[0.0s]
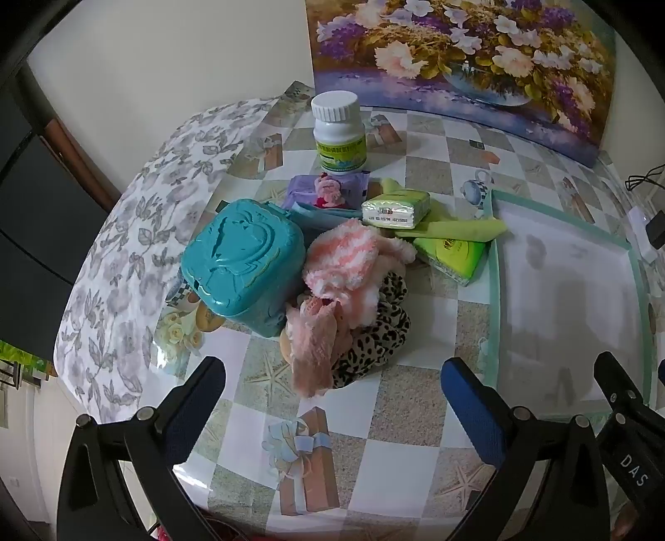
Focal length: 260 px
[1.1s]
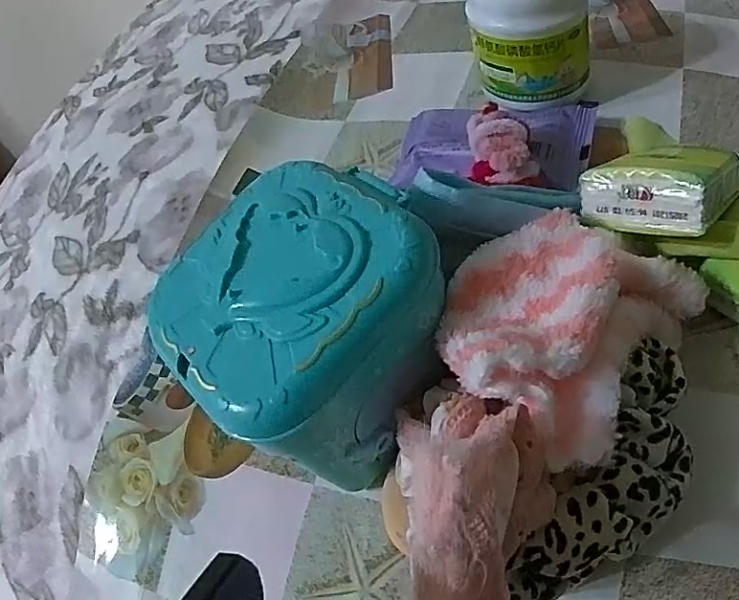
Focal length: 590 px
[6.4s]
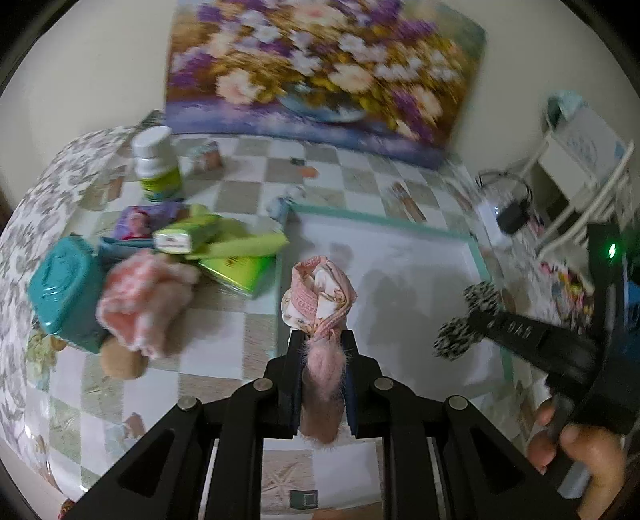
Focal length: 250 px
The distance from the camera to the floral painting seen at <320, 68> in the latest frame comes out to 32 centimetres.
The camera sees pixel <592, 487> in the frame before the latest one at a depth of 15 centimetres.
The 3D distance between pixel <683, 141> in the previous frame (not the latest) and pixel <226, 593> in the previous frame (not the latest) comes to 28 centimetres.
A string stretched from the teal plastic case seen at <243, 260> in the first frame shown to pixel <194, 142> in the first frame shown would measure 44 centimetres.
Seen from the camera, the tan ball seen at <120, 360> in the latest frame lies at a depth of 16 centimetres.
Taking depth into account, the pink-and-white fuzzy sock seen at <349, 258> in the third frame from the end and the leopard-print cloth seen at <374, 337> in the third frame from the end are 6 centimetres apart.
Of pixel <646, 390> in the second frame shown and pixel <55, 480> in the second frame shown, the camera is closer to pixel <646, 390> in the second frame shown.
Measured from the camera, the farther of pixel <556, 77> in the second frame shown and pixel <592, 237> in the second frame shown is pixel <556, 77> in the second frame shown.
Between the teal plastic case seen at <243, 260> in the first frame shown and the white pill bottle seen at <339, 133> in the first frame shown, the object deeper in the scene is the white pill bottle.
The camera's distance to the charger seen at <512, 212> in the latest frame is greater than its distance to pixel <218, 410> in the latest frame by 29 centimetres.
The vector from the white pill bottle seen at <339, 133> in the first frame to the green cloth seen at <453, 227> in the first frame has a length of 15 centimetres.
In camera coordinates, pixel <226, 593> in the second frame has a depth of 9 centimetres.
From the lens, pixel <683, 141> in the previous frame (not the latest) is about 26 centimetres away.
